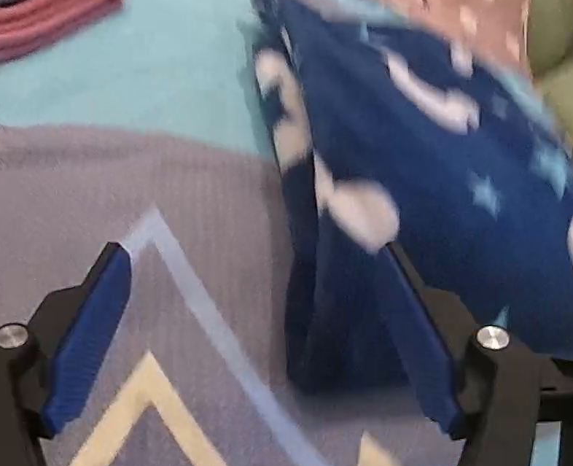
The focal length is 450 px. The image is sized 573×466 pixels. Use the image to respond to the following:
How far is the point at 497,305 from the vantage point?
18.7 centimetres

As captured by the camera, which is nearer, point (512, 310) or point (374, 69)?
point (512, 310)

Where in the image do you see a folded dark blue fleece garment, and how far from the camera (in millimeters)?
(433, 167), 205 millimeters

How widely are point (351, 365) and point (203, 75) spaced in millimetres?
192

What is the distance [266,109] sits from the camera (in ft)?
0.843

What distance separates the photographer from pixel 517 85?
90.4cm

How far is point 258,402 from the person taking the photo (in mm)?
155

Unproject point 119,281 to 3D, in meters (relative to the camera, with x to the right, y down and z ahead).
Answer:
(-0.041, 0.014, 0.108)

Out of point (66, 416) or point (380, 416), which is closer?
point (66, 416)

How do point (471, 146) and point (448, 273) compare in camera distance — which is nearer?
point (448, 273)

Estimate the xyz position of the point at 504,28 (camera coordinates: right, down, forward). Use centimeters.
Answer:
(67.2, -57.4, 113.7)

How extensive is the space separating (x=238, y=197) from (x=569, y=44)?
1.770 m

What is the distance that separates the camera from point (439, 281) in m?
0.177

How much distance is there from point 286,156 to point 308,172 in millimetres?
23

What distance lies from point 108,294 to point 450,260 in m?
0.137

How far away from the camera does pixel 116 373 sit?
0.469 ft

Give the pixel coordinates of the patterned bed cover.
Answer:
(17, 181)

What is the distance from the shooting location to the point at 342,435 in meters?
0.160

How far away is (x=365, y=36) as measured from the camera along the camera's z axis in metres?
0.306
